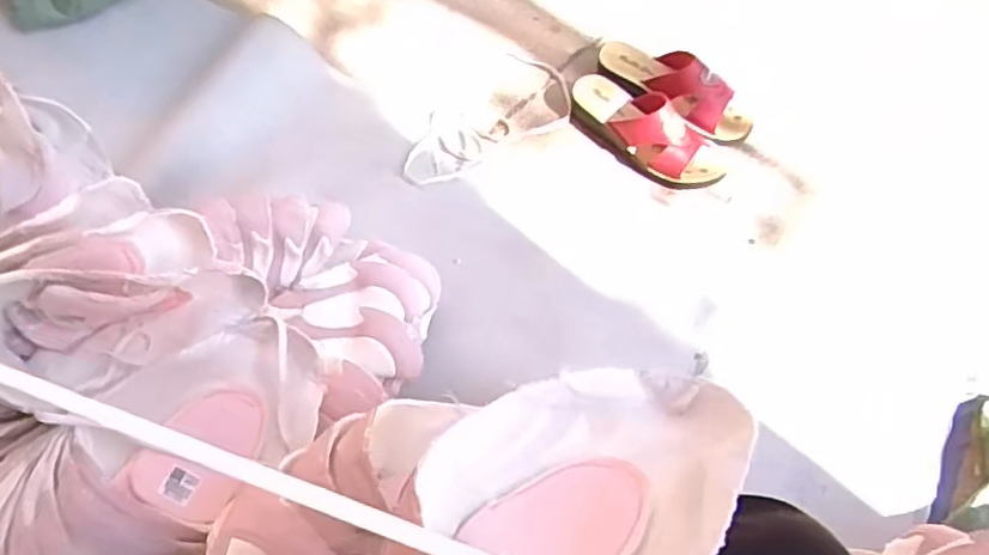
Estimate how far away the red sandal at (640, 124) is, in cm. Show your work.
Opposite edges: (577, 78), (715, 183)
Real size: about 22.4 cm
Size in pixels = sqrt((715 - 577)^2 + (183 - 78)^2) = 173 px
Focal length: about 730 px
Distance from the camera = focal length * real size / size in pixels = 730 * 22.4 / 173 = 94.5 cm
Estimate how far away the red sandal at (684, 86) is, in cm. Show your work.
Opposite edges: (602, 44), (751, 130)
Real size: about 23.2 cm
Size in pixels = sqrt((751 - 602)^2 + (130 - 44)^2) = 172 px
Distance from the camera = focal length * real size / size in pixels = 730 * 23.2 / 172 = 98.5 cm
